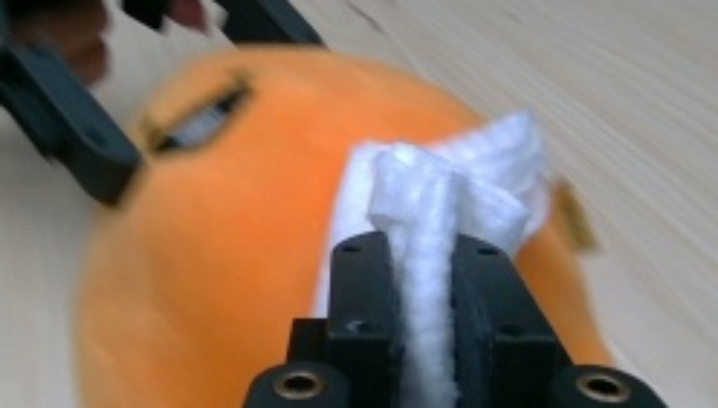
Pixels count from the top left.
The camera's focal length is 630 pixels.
How distant is pixel (592, 198) from pixel (163, 241)? (Unit: centimeters)
20.6 centimeters
camera distance: pixel (163, 241) less than pixel (670, 56)? True or false?
true
Let me know the depth of pixel (704, 212). (Unit: centimeters)
26.3 centimeters
What's the camera's distance to pixel (125, 85)? (Unit: centimeters)
35.2 centimeters
Guess how far pixel (360, 44) is from the lens. (Unit: centimeters)
38.0 centimeters
I want the depth gap: how far behind pixel (592, 198) is pixel (377, 50)? (Unit: centimeters)
10.3 centimeters
